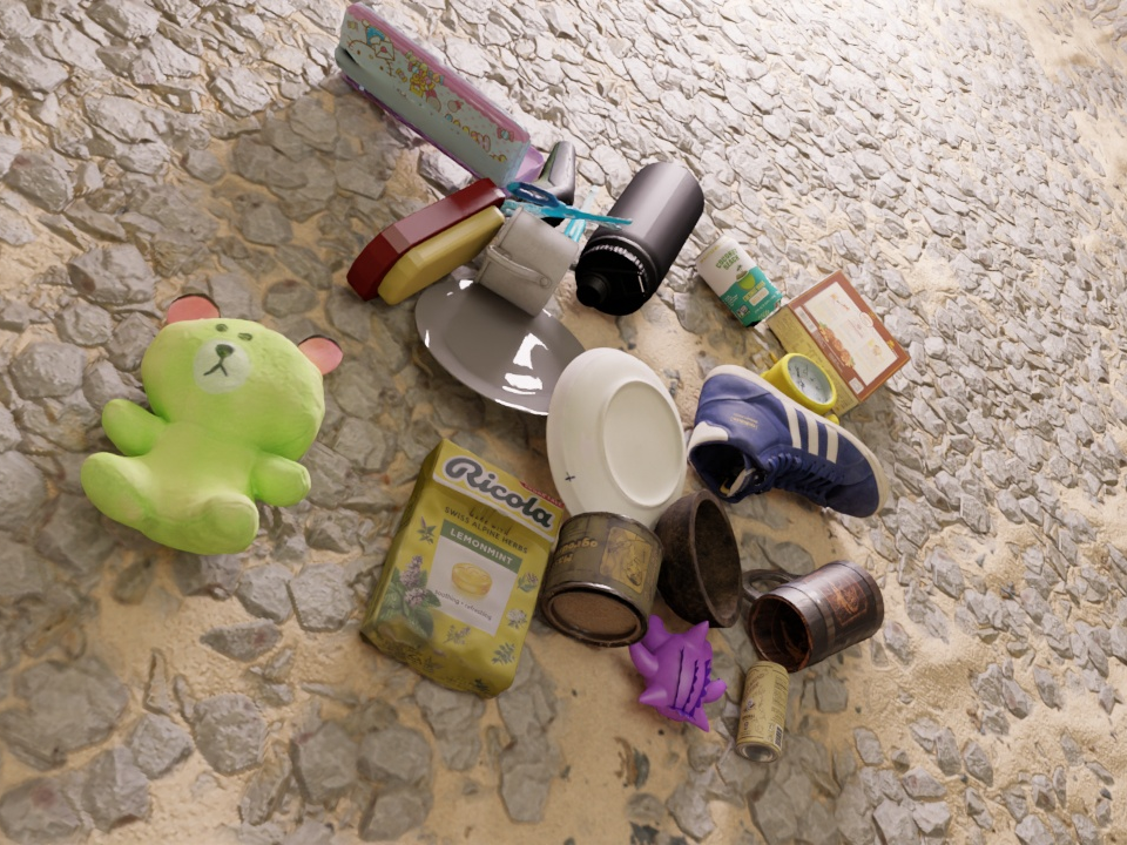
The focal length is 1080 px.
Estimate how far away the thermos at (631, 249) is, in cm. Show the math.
Opposite edges: (687, 168), (593, 308)
Physical size across the view: about 17.4 cm
Size in pixels = sqrt((687 - 593)^2 + (308 - 168)^2) = 169 px
Distance from the camera = focal length * physical size / size in pixels = 1080 * 17.4 / 169 = 111.2 cm
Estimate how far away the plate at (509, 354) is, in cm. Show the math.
Opposite edges: (418, 297), (558, 379)
Physical size across the view: about 14.6 cm
Size in pixels = sqrt((558 - 418)^2 + (379 - 297)^2) = 162 px
Distance from the camera = focal length * physical size / size in pixels = 1080 * 14.6 / 162 = 97.3 cm
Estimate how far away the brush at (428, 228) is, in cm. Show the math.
Opposite edges: (350, 286), (489, 180)
Physical size across the view: about 15.6 cm
Size in pixels = sqrt((489 - 350)^2 + (286 - 180)^2) = 175 px
Distance from the camera = focal length * physical size / size in pixels = 1080 * 15.6 / 175 = 96.3 cm
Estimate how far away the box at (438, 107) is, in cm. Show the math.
Opposite edges: (339, 30), (536, 178)
Physical size across the view: about 23.5 cm
Size in pixels = sqrt((536 - 339)^2 + (178 - 30)^2) = 246 px
Distance from the camera = focal length * physical size / size in pixels = 1080 * 23.5 / 246 = 103.2 cm
